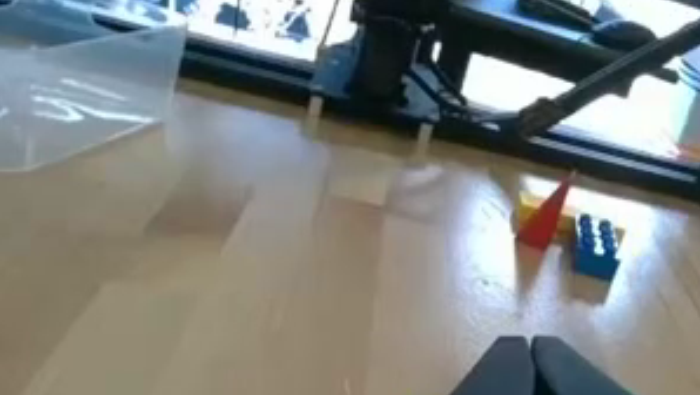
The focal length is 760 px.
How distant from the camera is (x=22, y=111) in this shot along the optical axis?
485 millimetres

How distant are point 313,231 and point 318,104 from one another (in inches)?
9.52

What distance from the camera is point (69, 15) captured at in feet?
2.23

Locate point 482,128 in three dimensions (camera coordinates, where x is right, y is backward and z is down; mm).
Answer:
(134, -751, -69)

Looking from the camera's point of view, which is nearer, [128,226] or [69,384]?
[69,384]

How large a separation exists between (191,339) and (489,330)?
0.579ft

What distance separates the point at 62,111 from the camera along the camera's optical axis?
51.6 centimetres

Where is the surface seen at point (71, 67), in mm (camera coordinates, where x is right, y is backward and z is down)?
(-174, -513, -82)

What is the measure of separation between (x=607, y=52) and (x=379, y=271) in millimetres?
706

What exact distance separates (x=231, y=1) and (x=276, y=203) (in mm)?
2739

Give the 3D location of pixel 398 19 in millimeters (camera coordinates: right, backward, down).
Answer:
(45, -675, -155)

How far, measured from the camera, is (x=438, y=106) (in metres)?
0.75

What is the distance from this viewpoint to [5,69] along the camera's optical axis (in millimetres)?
476

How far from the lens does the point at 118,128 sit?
583mm

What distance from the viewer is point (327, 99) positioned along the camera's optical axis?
2.419 feet

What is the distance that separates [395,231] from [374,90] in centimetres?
22.9

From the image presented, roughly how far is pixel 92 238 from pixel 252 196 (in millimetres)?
128

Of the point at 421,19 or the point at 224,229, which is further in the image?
the point at 421,19

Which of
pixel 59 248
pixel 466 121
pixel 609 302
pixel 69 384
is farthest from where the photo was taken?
pixel 466 121

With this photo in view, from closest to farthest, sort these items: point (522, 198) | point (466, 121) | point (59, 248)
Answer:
point (59, 248), point (522, 198), point (466, 121)

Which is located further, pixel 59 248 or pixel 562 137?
pixel 562 137

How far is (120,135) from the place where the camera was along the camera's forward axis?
1.939 feet

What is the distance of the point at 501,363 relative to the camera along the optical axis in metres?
0.09
